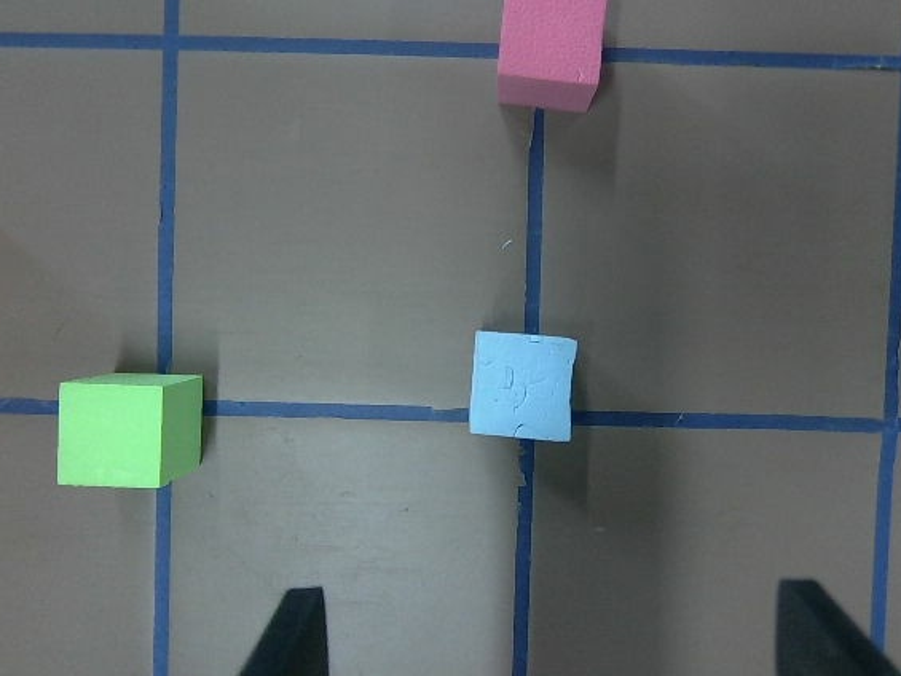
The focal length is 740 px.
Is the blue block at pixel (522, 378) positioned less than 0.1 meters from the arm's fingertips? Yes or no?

No

